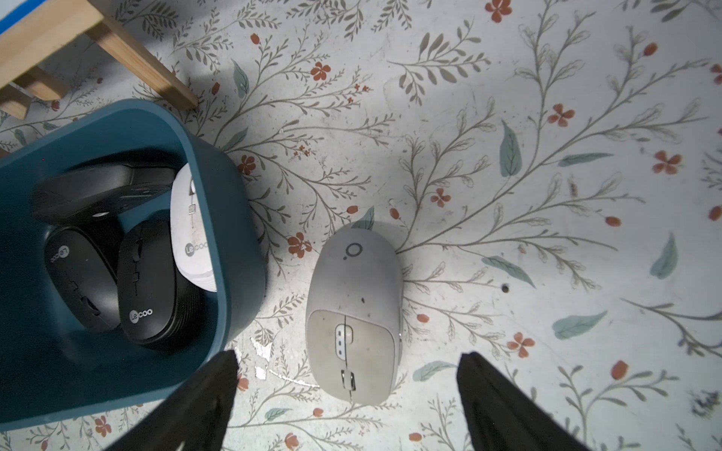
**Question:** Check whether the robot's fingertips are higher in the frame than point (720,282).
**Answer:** no

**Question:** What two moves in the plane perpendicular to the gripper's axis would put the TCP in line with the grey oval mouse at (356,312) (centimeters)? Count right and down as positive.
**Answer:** 0.2, 2.3

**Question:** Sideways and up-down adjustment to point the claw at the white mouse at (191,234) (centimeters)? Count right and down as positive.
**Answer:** -11.4, -0.1

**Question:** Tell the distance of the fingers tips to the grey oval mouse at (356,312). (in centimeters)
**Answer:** 5.4

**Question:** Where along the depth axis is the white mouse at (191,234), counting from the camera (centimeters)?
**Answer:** 17.8

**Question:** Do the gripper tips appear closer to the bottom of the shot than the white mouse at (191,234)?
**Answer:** yes

